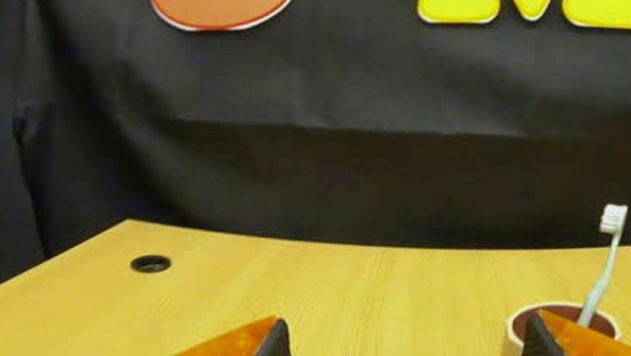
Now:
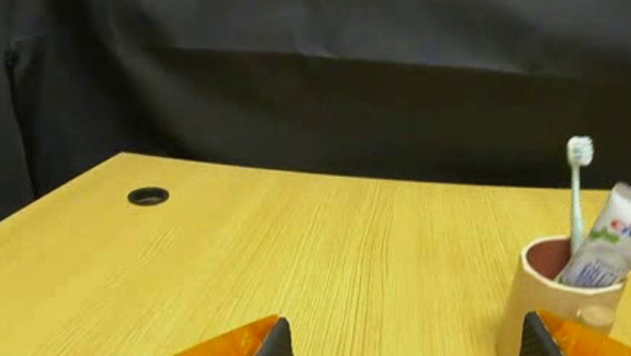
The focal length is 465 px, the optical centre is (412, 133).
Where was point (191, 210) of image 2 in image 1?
[193, 277]
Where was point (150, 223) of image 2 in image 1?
[152, 288]
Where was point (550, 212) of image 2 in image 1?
[553, 273]
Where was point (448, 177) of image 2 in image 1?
[452, 240]
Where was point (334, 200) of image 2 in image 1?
[335, 268]
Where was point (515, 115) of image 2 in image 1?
[515, 180]
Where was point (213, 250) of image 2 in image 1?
[211, 318]
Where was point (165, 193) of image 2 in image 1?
[168, 260]
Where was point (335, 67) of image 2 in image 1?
[334, 135]
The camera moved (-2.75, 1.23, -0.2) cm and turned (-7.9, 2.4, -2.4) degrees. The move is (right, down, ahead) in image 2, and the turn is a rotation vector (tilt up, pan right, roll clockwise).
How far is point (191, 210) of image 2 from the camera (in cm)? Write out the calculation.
Match in image 1: (193, 277)
Lens distortion: too large to triangulate
Depth by eye ≈ 47.3 cm
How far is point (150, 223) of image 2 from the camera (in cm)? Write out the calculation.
Match in image 1: (152, 288)
Lens distortion: too large to triangulate
Depth by eye ≈ 42.9 cm
